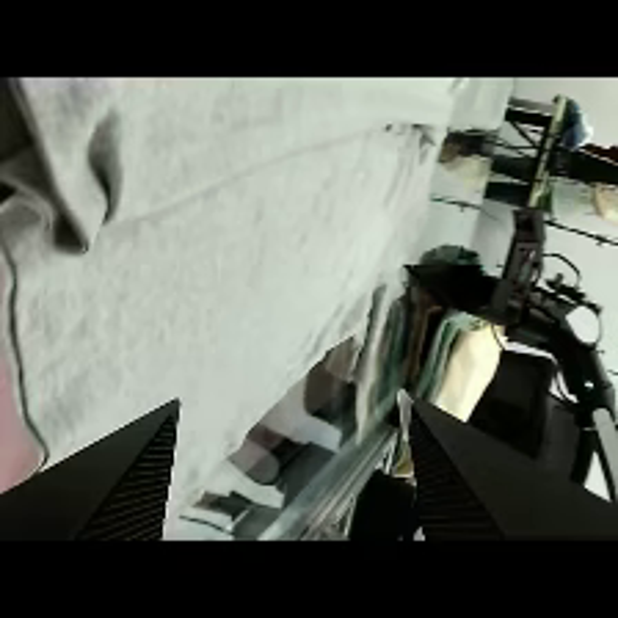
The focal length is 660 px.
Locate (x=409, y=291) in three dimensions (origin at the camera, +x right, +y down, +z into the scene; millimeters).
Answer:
(190, -44, 1030)

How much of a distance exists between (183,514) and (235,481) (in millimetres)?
85

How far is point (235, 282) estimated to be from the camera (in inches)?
18.79

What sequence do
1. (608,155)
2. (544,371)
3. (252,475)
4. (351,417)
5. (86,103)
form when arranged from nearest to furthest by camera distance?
(86,103), (252,475), (351,417), (544,371), (608,155)

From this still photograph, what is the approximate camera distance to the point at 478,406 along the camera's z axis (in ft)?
6.177

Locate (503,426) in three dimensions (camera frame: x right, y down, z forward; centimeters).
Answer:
(59.8, 29.6, 183.4)

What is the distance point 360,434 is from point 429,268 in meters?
0.281

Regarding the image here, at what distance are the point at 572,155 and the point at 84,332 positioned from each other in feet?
8.834

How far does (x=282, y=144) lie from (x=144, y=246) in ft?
0.502

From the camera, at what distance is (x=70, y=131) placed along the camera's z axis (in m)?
0.279

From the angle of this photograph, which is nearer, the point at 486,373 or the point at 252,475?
the point at 252,475

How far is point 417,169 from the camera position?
839 millimetres

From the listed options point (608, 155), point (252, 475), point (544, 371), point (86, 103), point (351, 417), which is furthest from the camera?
point (608, 155)

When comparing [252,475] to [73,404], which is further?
[252,475]

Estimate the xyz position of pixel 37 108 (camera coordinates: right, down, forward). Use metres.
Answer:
(-0.098, -0.083, 0.261)

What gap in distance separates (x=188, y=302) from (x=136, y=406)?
74 mm

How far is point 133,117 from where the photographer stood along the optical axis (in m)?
0.314

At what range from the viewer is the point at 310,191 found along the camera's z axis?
1.792 ft

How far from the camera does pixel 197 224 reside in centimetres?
40.5

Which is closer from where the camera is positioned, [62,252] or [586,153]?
[62,252]

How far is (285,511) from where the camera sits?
706 millimetres

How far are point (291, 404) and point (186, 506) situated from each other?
0.621 ft

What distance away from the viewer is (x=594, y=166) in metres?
2.573
